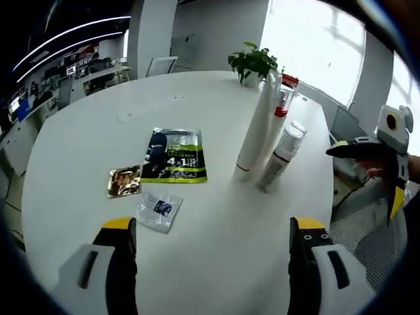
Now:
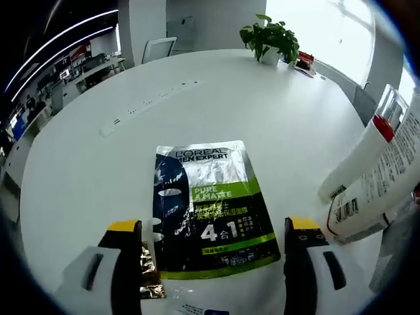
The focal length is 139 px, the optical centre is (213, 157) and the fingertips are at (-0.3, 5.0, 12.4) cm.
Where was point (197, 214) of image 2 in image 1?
[168, 153]
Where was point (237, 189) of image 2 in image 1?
[190, 147]
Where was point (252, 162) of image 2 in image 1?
[202, 138]
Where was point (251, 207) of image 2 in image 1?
[195, 155]
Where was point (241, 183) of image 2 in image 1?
[193, 145]
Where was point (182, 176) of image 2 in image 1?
[164, 139]
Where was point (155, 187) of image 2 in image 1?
[150, 143]
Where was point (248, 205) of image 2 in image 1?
[194, 154]
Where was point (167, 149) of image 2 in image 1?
[159, 129]
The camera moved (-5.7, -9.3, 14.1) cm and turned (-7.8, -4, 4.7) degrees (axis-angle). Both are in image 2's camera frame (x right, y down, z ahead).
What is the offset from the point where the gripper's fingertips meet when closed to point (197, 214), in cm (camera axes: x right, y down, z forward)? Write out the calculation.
Match in image 1: (168, 153)
Lens distortion: small
Without the rotation = (168, 153) rotated by (7.8, 4, -4.7) degrees = (177, 137)
Disparity in y = 137 - 214 = -77 px
Pixels from centre = 137 - 157 = -20 px
Depth = (focal length × move down - pixels from centre × move ahead) / disparity = (139 × (-9.3) - (-20) × 14.1) / (-77) = (-1292.7 - (-282)) / (-77) = -1010.7 / (-77) = 13.1 cm
Right of the camera ≈ -1.6 cm
Down from the camera ≈ 5.7 cm
From the fingertips = (right, down, depth) - fingertips = (-1.6, 5.7, 13.1) - (-0.3, 5.0, 12.4) = (-1.3, 0.7, 0.7) cm
Between the fingers? maybe
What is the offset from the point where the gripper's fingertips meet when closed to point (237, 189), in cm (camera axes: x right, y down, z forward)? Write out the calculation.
Match in image 1: (190, 147)
Lens distortion: small
Without the rotation = (190, 147) rotated by (7.8, 4, -4.7) degrees = (198, 129)
Disparity in y = 129 - 189 = -60 px
Pixels from centre = 129 - 157 = -28 px
Depth = (focal length × move down - pixels from centre × move ahead) / disparity = (139 × (-9.3) - (-28) × 14.1) / (-60) = (-1292.7 - (-394.8)) / (-60) = -897.9 / (-60) = 15.0 cm
Right of the camera ≈ 2.7 cm
Down from the camera ≈ 3.6 cm
From the fingertips = (right, down, depth) - fingertips = (2.7, 3.6, 15.0) - (-0.3, 5.0, 12.4) = (3.0, -1.4, 2.6) cm
Between the fingers? no
